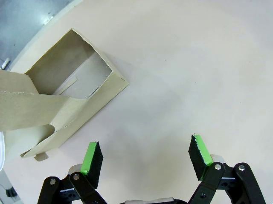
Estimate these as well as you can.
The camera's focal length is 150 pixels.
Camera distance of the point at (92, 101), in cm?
The z-distance from the camera to the point at (92, 101) is 19.3 centimetres.
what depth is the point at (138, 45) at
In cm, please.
The point at (138, 45) sits 24.4 centimetres from the camera.
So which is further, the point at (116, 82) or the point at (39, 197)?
In terms of distance to the camera, between the point at (116, 82) and the point at (39, 197) the larger belongs to the point at (116, 82).
